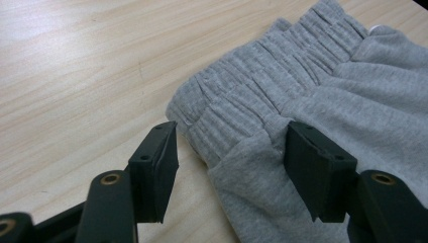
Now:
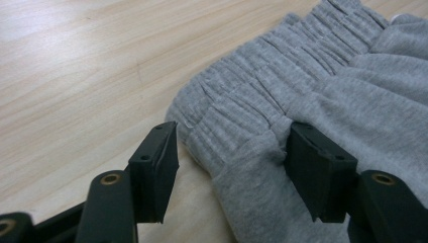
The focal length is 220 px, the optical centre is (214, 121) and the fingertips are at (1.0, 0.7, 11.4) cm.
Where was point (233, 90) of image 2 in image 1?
[230, 91]
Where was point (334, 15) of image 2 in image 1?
[320, 25]
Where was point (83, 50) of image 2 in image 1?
[89, 49]
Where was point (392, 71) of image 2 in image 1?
[371, 78]
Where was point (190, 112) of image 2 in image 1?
[188, 111]
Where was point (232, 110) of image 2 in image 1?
[227, 111]
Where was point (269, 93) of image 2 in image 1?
[264, 94]
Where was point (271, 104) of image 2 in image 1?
[265, 104]
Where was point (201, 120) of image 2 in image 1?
[198, 120]
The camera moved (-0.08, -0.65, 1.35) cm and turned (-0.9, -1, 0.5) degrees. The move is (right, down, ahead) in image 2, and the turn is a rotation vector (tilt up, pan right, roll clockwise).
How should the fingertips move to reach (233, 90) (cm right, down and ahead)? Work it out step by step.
In image 1: (230, 91)
Lens distortion: small
Corrected for the turn = (230, 91) rotated by (0.9, 1, -0.5) degrees = (234, 87)
Shift in y = 87 - 90 = -3 px, too small to triangulate
Depth ≈ 13.7 cm
Right of the camera = (x - centre x) · depth / focal length = (233 - 214) · 13.7 / 220 = 1.2 cm
Down from the camera = (y - centre y) · depth / focal length = (90 - 121) · 13.7 / 220 = -1.9 cm
From the fingertips = (right, down, depth) - fingertips = (1.2, -1.9, 13.7) - (1.0, 0.7, 11.4) = (0.2, -2.6, 2.3) cm
Between the fingers? no
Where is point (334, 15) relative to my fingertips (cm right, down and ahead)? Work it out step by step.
In image 1: (320, 25)
Lens distortion: small
Corrected for the turn = (320, 25) rotated by (0.9, 1, -0.5) degrees = (325, 19)
Shift in x = 325 - 334 = -9 px, too small to triangulate
Depth ≈ 18.4 cm
Right of the camera ≈ 10.2 cm
Down from the camera ≈ -9.0 cm
From the fingertips = (right, down, depth) - fingertips = (10.2, -9.0, 18.4) - (1.0, 0.7, 11.4) = (9.2, -9.7, 7.0) cm
Between the fingers? no
